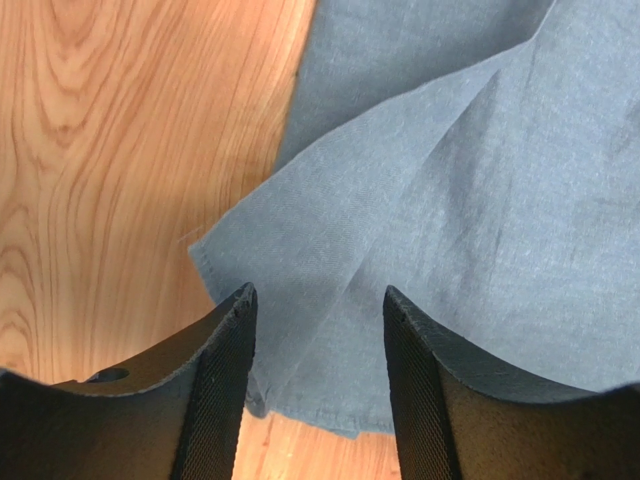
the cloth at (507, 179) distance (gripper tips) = 11.8 centimeters
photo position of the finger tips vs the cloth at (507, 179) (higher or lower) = lower
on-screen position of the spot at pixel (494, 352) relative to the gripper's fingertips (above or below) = below
